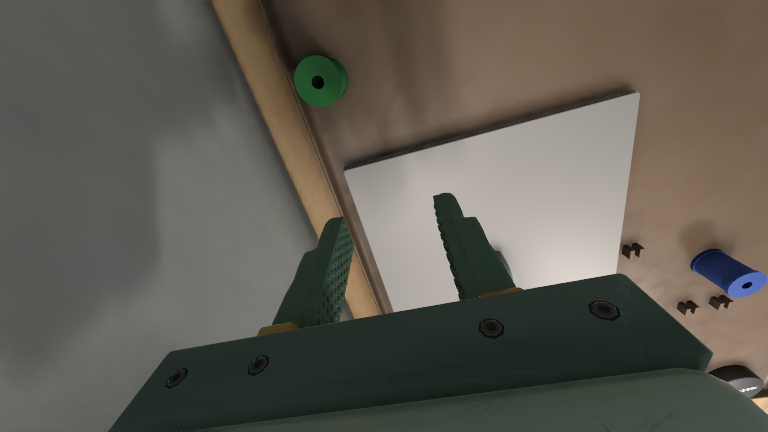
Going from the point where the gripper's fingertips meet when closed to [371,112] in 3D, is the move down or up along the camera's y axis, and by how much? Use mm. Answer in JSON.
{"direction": "up", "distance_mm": 80}

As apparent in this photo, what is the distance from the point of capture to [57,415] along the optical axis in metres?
0.074

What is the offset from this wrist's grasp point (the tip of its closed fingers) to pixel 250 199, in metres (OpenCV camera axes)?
(-0.089, -0.014, 0.027)

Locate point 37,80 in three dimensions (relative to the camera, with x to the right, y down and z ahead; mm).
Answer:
(-106, -41, 86)

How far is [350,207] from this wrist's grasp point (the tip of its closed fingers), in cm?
9.9

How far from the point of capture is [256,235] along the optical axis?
17.7cm

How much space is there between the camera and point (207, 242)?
13.7 centimetres

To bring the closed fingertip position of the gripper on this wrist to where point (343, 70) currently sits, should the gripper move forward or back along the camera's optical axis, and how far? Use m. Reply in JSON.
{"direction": "forward", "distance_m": 0.041}

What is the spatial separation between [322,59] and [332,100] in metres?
0.022

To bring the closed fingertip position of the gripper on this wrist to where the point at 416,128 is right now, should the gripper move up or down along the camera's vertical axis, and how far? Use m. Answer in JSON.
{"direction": "up", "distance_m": 0.069}

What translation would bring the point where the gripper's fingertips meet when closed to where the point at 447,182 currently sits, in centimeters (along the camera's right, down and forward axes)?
(4.6, -2.9, 6.9)

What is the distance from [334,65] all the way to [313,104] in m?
0.026

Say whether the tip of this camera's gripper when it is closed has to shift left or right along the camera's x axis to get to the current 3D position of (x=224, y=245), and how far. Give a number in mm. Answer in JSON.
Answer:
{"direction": "left", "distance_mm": 88}

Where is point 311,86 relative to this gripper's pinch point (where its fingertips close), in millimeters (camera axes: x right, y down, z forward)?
(-48, -81, 17)

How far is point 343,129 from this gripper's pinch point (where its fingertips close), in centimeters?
9.9

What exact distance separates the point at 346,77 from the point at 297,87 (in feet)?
0.133

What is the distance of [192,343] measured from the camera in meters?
0.116

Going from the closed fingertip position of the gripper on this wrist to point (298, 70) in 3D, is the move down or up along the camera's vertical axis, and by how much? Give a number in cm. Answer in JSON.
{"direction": "up", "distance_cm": 8.9}

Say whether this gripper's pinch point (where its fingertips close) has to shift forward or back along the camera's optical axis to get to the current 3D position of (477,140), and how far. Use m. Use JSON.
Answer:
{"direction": "forward", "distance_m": 0.054}

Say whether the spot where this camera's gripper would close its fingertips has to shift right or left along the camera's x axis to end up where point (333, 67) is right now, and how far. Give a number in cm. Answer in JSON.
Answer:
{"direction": "left", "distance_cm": 3.4}
